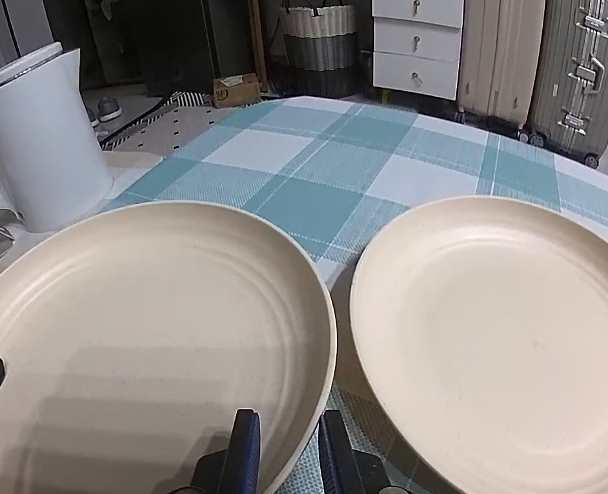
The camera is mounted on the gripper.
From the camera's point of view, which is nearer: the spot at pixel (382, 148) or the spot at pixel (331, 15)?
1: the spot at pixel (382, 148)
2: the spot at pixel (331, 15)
1

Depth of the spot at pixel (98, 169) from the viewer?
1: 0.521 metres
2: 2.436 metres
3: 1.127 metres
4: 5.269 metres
1

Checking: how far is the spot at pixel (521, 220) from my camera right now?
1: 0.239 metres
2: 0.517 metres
1

